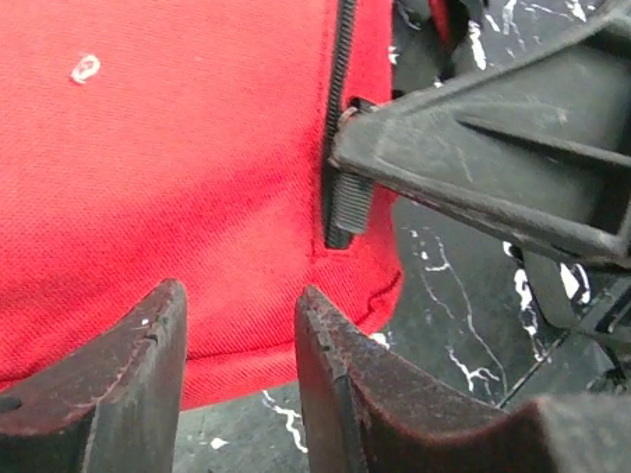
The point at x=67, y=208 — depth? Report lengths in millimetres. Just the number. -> 149
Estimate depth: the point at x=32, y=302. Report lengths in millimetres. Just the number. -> 148
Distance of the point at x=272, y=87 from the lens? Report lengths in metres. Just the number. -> 0.181
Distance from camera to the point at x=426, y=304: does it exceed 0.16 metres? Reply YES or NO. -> YES.
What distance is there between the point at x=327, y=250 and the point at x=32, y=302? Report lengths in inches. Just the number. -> 3.5
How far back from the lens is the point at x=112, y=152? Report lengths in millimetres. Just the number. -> 156
